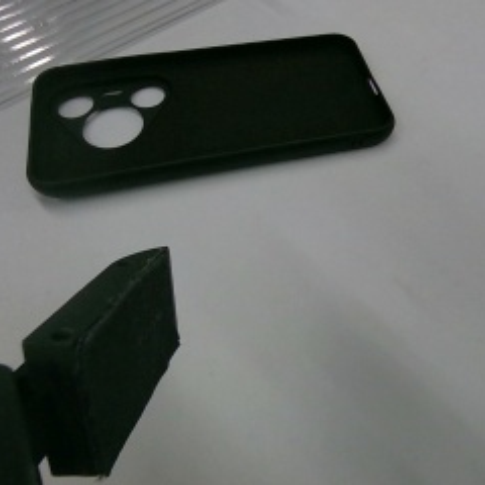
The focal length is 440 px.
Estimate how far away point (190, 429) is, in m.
0.146
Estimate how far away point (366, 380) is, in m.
0.155
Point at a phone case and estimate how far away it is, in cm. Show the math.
Pixel: (217, 104)
Edges: (28, 137), (375, 79)
Size in pixels = √((375 - 28)² + (137 - 79)²) = 352 px
Physical size ≈ 17.3 cm
Depth = focal length · physical size / size in pixels = 440 · 17.3 / 352 = 21.6 cm
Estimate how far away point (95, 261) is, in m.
0.178
